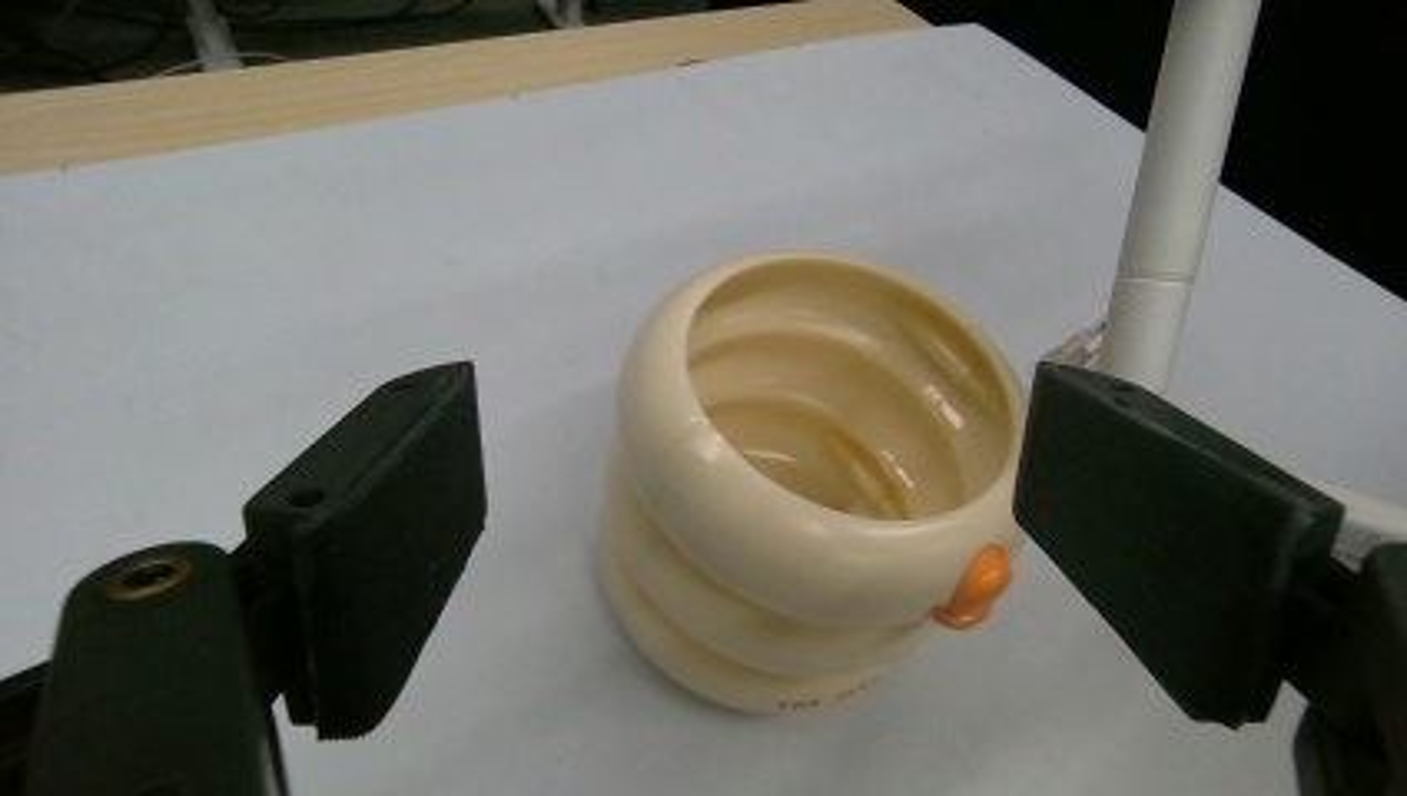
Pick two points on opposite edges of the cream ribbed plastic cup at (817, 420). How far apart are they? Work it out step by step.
Physical size ≈ 12.0 cm
Edges: (799, 707), (828, 257)
Size in pixels = √((828 − 799)² + (707 − 257)²) = 451 px
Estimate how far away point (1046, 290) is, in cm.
36.5
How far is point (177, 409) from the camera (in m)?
0.236
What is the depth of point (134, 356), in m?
0.245
